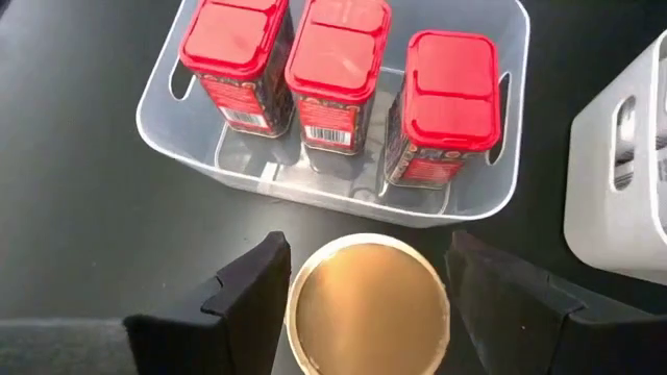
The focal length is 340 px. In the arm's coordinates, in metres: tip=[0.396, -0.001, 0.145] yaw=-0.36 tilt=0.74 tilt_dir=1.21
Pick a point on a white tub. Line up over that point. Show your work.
White tub: at (625, 157)
Going straight down, the gripper lands at: (364, 257)
Offset right in the image ~ 0.154 m
Offset up in the image ~ 0.065 m
Image right, in the arm's axes = (cos(yaw), sin(yaw)) = (cos(-0.36), sin(-0.36)) = (0.936, -0.352)
Image up, in the arm's axes = (-sin(yaw), cos(yaw)) = (0.352, 0.936)
Move = offset right * image right + offset up * image up = 0.154 * (0.936, -0.352) + 0.065 * (0.352, 0.936) = (0.167, 0.007) m
New position = tip + move = (0.396, -0.001) + (0.167, 0.007) = (0.563, 0.006) m
Length of the move = sqrt(0.167**2 + 0.007**2) = 0.167 m
Lined up to begin with (within 0.02 m)? 0.167 >= 0.02, so no
